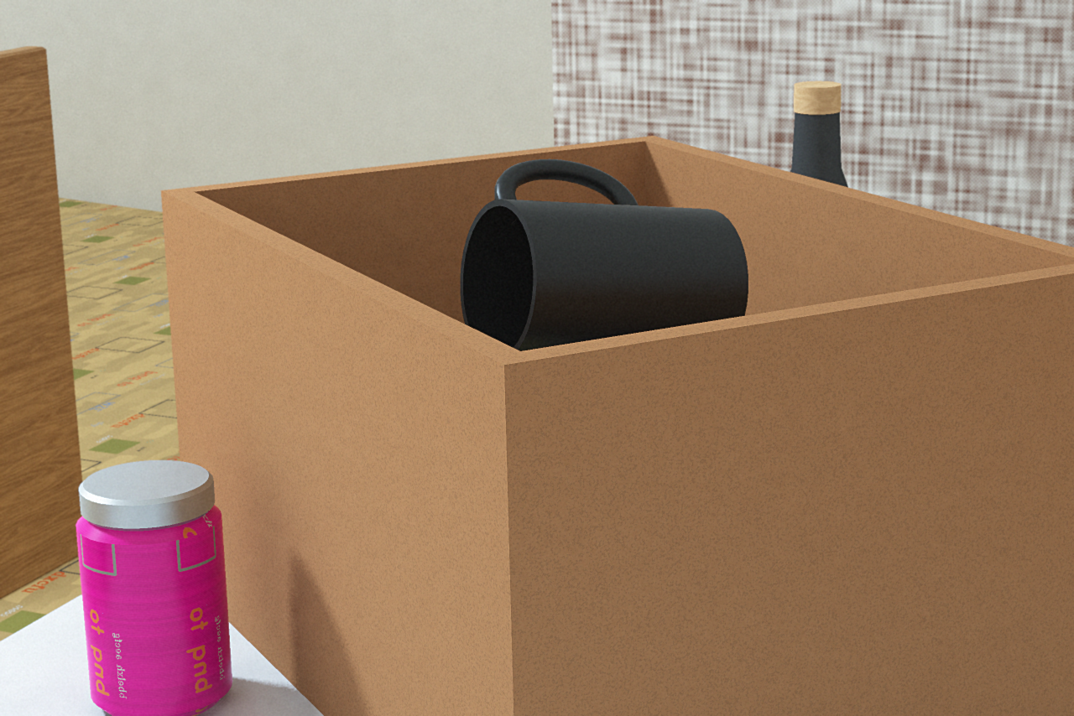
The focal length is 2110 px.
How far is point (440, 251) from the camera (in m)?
1.177
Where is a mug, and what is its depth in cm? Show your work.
Pixel: (594, 263)
Edges: (461, 266), (731, 223)
Apparent span = sqrt((731 - 461)**2 + (266 - 223)**2) = 273 px
Actual span ~ 12.7 cm
Distance = focal length * actual span / apparent span = 2110 * 12.7 / 273 = 98.2 cm
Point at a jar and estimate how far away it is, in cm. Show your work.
Pixel: (153, 589)
Edges: (82, 593), (226, 584)
Apparent span = sqrt((226 - 82)**2 + (593 - 584)**2) = 144 px
Actual span ~ 6.6 cm
Distance = focal length * actual span / apparent span = 2110 * 6.6 / 144 = 96.7 cm
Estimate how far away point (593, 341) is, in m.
0.794
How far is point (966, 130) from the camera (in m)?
1.558
